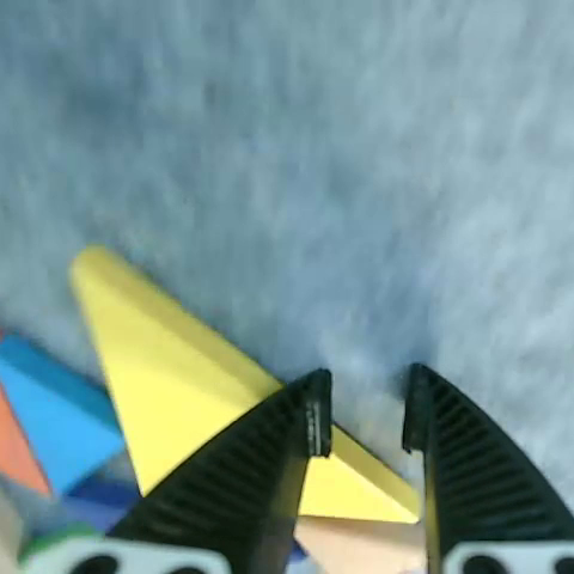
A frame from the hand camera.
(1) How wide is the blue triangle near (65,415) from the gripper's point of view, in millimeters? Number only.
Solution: 18
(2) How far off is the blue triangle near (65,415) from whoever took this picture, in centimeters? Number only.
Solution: 12
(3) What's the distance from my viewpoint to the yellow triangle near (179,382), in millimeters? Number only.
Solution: 113
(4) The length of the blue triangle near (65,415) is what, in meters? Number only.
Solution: 0.03
